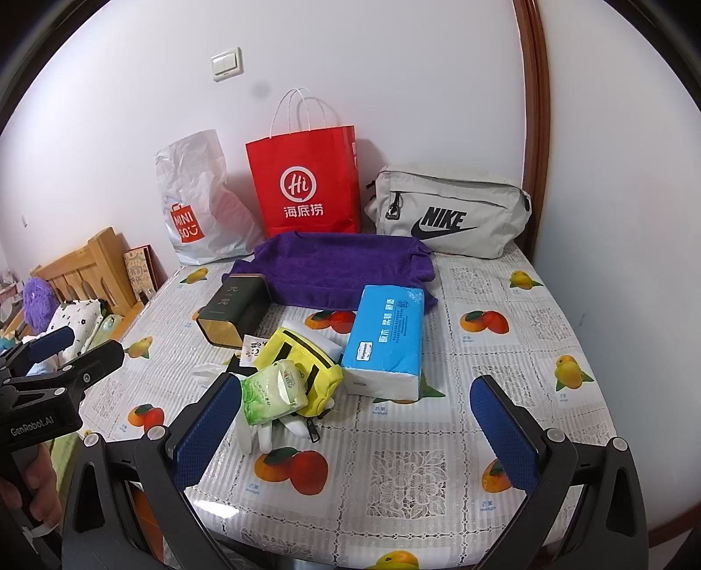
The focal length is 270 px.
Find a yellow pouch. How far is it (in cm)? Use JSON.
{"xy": [322, 375], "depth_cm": 27.3}
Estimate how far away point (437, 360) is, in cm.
34.7
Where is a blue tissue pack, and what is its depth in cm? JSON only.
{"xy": [380, 363], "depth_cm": 28.5}
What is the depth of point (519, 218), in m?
0.53
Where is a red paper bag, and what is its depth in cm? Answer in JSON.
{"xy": [305, 172], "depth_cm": 53.1}
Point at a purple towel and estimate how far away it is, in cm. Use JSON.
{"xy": [307, 270], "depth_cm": 54.5}
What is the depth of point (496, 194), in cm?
49.5
